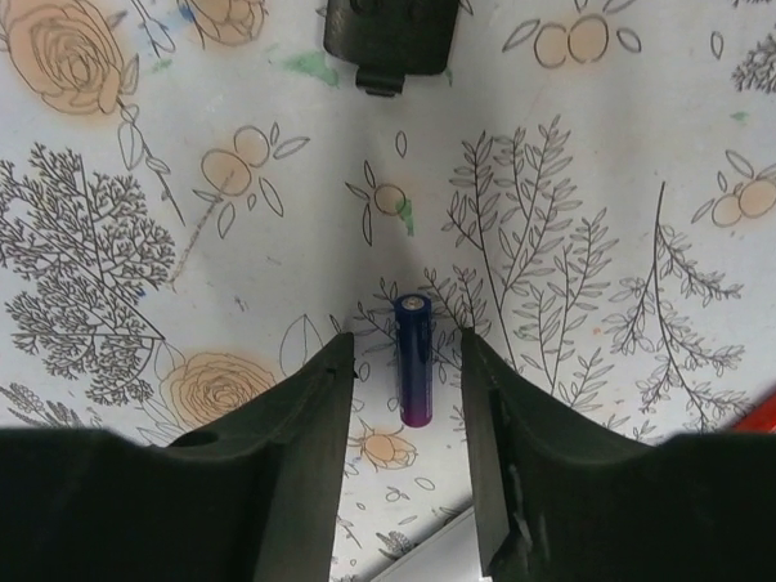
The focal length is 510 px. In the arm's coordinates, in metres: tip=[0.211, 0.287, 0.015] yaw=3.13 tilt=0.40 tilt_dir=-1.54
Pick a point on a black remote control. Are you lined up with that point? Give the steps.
Black remote control: at (390, 12)
Where the gripper would land: (407, 343)
Error right in the picture: about -0.003 m
Error up in the picture: about 0.087 m
Picture right, in the arm's axes = (cos(yaw), sin(yaw)) = (cos(3.13), sin(3.13)) = (-1.000, 0.012)
Picture up, in the arm's axes = (-sin(yaw), cos(yaw)) = (-0.012, -1.000)
Move = error right * picture right + error up * picture up = -0.003 * (-1.000, 0.012) + 0.087 * (-0.012, -1.000) = (0.002, -0.087) m
New position = tip + move = (0.211, 0.287) + (0.002, -0.087) = (0.213, 0.200) m
Distance to move = sqrt(0.002^2 + (-0.087)^2) = 0.087 m
Lined up (within 0.02 m)? 0.087 >= 0.02, so no
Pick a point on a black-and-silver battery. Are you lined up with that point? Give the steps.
Black-and-silver battery: at (413, 308)
Where the gripper would land: (407, 343)
Error right in the picture: about 0.002 m
Error up in the picture: about 0.013 m
Picture right, in the arm's axes = (cos(yaw), sin(yaw)) = (cos(3.13), sin(3.13)) = (-1.000, 0.012)
Picture up, in the arm's axes = (-sin(yaw), cos(yaw)) = (-0.012, -1.000)
Move = error right * picture right + error up * picture up = 0.002 * (-1.000, 0.012) + 0.013 * (-0.012, -1.000) = (-0.002, -0.013) m
New position = tip + move = (0.211, 0.287) + (-0.002, -0.013) = (0.209, 0.274) m
Distance to move = sqrt((-0.002)^2 + (-0.013)^2) = 0.013 m
Lined up (within 0.02 m)? 0.013 < 0.02, so yes
